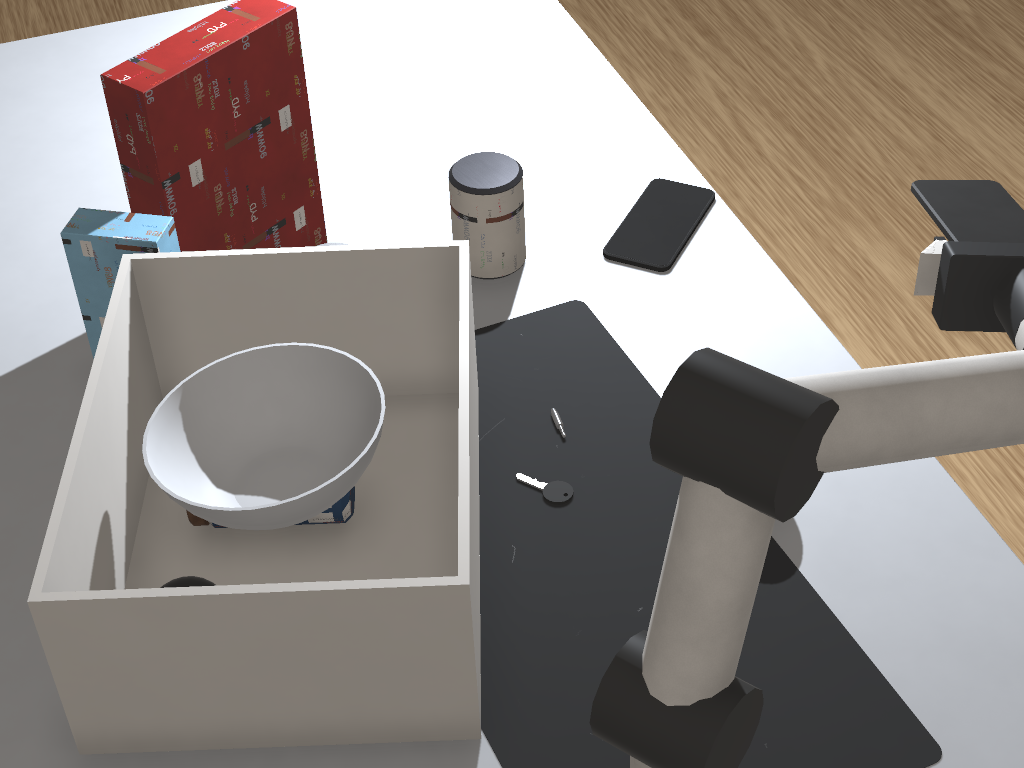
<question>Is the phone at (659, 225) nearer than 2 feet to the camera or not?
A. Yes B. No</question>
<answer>B</answer>
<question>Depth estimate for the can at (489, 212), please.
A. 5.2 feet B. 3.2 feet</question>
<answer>A</answer>
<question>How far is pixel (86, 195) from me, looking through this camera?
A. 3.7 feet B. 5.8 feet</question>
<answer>B</answer>
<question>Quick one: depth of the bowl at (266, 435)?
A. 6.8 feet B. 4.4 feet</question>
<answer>B</answer>
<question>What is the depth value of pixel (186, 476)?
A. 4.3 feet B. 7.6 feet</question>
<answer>A</answer>
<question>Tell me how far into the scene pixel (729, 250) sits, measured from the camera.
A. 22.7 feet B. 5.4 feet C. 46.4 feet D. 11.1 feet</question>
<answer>B</answer>
